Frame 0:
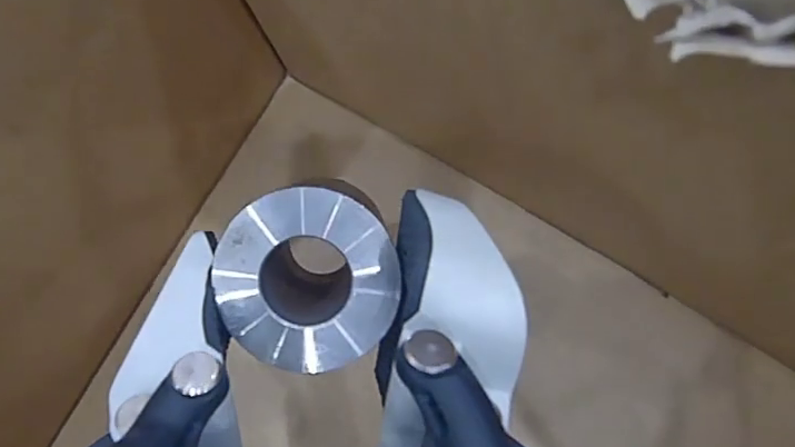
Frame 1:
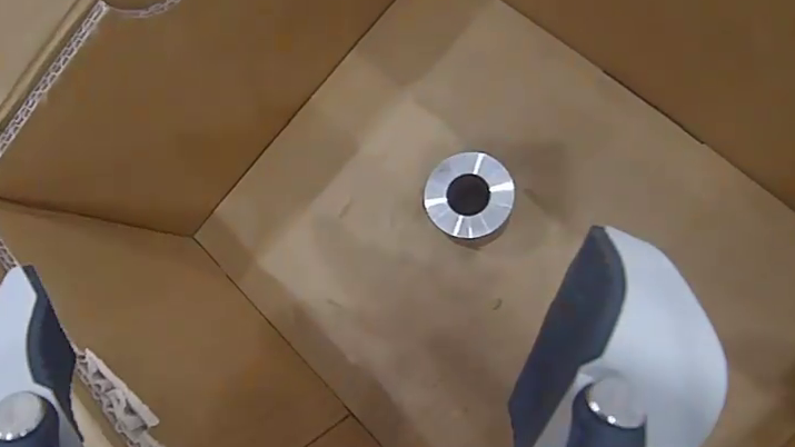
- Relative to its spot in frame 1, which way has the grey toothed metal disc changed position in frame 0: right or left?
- left
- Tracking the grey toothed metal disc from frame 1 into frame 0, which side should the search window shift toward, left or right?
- left
